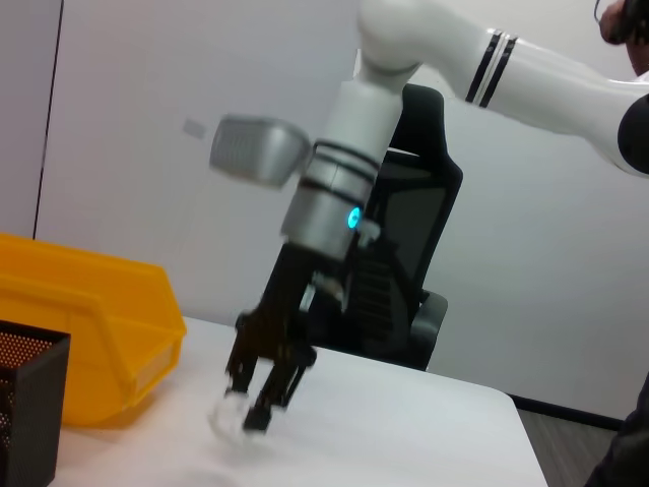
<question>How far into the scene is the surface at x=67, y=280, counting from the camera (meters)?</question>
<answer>0.615 m from the camera.</answer>
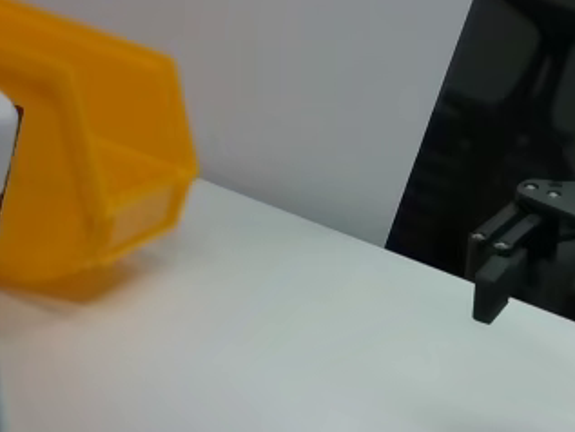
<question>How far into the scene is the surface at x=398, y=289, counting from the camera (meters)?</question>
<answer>0.759 m from the camera.</answer>
